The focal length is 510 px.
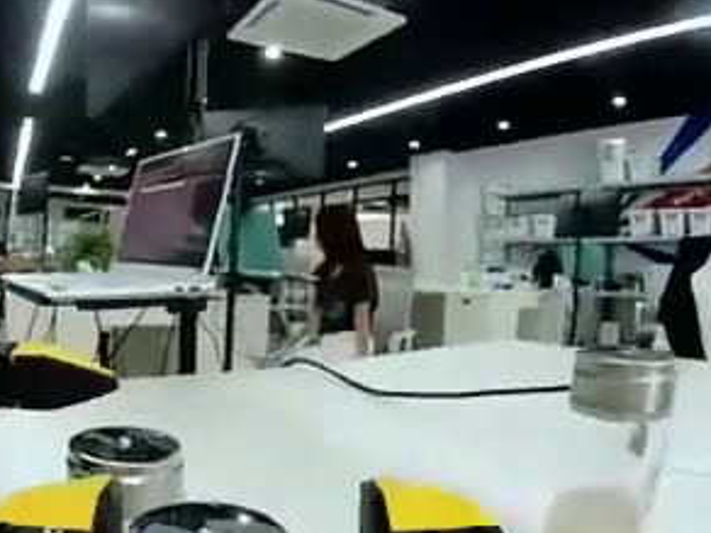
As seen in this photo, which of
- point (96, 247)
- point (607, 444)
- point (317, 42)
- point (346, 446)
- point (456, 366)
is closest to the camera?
point (607, 444)

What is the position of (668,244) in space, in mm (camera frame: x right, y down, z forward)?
(3049, -179, 4289)

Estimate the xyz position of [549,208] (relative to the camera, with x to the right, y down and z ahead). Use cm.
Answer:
(211.9, -60.2, 528.3)

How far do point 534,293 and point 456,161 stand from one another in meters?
2.323

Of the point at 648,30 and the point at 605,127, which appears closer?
the point at 648,30

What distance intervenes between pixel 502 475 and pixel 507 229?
5.351 m

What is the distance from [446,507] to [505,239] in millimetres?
5616

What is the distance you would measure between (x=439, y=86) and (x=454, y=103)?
3.318 feet

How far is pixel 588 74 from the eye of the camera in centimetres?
453.3

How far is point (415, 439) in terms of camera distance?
46.4cm

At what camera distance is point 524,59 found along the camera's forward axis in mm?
3761

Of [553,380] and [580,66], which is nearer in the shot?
[553,380]

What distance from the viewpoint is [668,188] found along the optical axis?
171.64 inches

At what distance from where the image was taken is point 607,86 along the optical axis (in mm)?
4690

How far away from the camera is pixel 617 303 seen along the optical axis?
4669 mm

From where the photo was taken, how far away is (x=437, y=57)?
14.322ft

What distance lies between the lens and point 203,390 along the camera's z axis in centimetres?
59.3

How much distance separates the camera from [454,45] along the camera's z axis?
4.144 m

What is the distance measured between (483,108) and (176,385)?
5.505 metres

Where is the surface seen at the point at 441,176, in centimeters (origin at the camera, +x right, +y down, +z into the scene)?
(100.3, -100.5, 575.7)

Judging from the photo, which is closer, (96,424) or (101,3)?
(96,424)

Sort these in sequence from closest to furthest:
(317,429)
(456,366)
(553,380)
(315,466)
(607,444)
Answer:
(607,444)
(315,466)
(317,429)
(553,380)
(456,366)

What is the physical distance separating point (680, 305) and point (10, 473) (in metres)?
1.226
